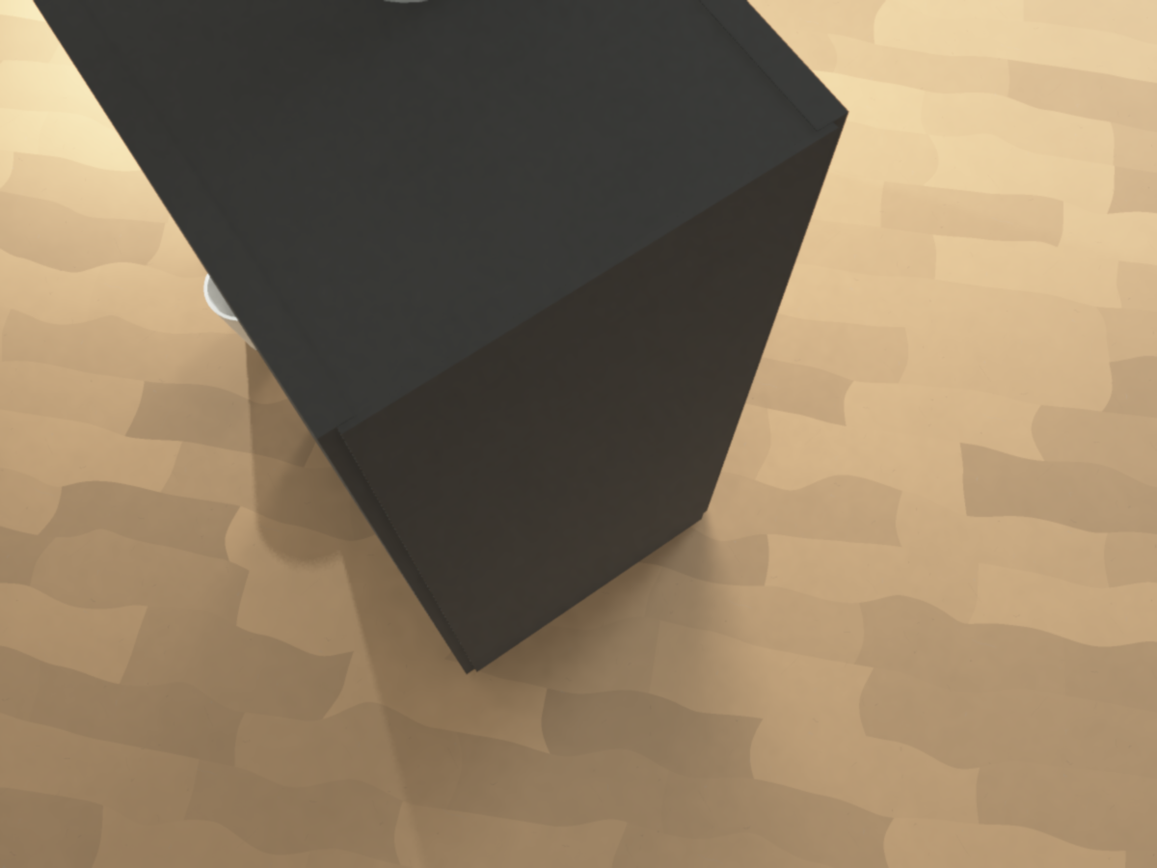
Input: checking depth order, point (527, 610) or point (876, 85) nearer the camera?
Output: point (527, 610)
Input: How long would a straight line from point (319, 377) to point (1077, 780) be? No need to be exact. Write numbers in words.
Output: eight hundred thirteen millimetres
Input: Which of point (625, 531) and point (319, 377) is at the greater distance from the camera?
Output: point (625, 531)
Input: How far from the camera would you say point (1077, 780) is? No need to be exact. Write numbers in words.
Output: nine hundred eighty-three millimetres
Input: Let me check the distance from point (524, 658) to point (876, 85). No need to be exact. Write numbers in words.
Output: seven hundred twelve millimetres
